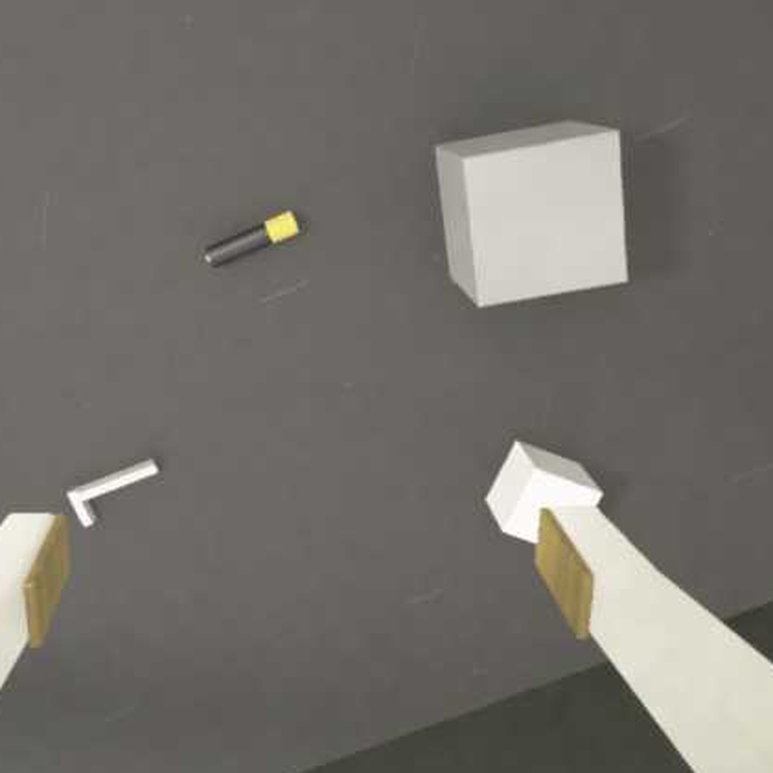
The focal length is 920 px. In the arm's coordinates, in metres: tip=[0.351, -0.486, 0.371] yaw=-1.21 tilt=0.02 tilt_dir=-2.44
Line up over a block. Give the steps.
Block: at (536, 486)
Where the gripper would land: (273, 242)
Offset right in the picture ≈ 0.126 m
Offset up in the picture ≈ -0.115 m
Picture right, in the arm's axes = (cos(yaw), sin(yaw)) = (cos(-1.21), sin(-1.21)) = (0.353, -0.936)
Picture up, in the arm's axes = (-sin(yaw), cos(yaw)) = (0.936, 0.353)
Move = offset right * picture right + offset up * picture up = 0.126 * (0.353, -0.936) + (-0.115) * (0.936, 0.353) = (-0.063, -0.159) m
Goal = tip + move = (0.351, -0.486) + (-0.063, -0.159) = (0.288, -0.645) m
Length of the move = sqrt((-0.063)^2 + (-0.159)^2) = 0.171 m
Already lined up (within 0.02 m)? 0.171 >= 0.02, so no
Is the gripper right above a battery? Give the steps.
Battery: at (251, 240)
Where the gripper would land: (273, 242)
Offset right in the picture ≈ -0.010 m
Offset up in the picture ≈ 0.002 m
Picture right, in the arm's axes = (cos(yaw), sin(yaw)) = (cos(-1.21), sin(-1.21)) = (0.353, -0.936)
Picture up, in the arm's axes = (-sin(yaw), cos(yaw)) = (0.936, 0.353)
Move = offset right * picture right + offset up * picture up = -0.010 * (0.353, -0.936) + 0.002 * (0.936, 0.353) = (-0.002, 0.010) m
Goal = tip + move = (0.351, -0.486) + (-0.002, 0.010) = (0.349, -0.476) m
Length of the move = sqrt((-0.002)^2 + 0.010^2) = 0.010 m
Lined up (within 0.02 m)? 0.010 < 0.02, so yes
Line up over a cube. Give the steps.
Cube: at (534, 212)
Where the gripper would land: (273, 242)
Offset right in the picture ≈ 0.106 m
Offset up in the picture ≈ 0.021 m
Picture right, in the arm's axes = (cos(yaw), sin(yaw)) = (cos(-1.21), sin(-1.21)) = (0.353, -0.936)
Picture up, in the arm's axes = (-sin(yaw), cos(yaw)) = (0.936, 0.353)
Move = offset right * picture right + offset up * picture up = 0.106 * (0.353, -0.936) + 0.021 * (0.936, 0.353) = (0.057, -0.092) m
Goal = tip + move = (0.351, -0.486) + (0.057, -0.092) = (0.408, -0.578) m
Length of the move = sqrt(0.057^2 + (-0.092)^2) = 0.108 m
Already lined up (within 0.02 m)? 0.108 >= 0.02, so no
